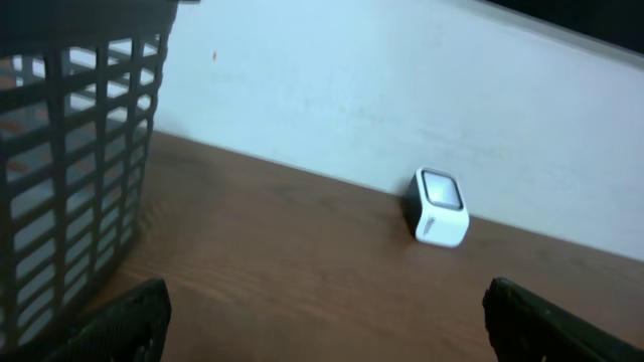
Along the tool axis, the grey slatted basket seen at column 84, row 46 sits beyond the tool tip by 11 centimetres.
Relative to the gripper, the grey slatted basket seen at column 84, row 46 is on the left.
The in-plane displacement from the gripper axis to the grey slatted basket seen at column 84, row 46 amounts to 12 centimetres to the left and 6 centimetres up.
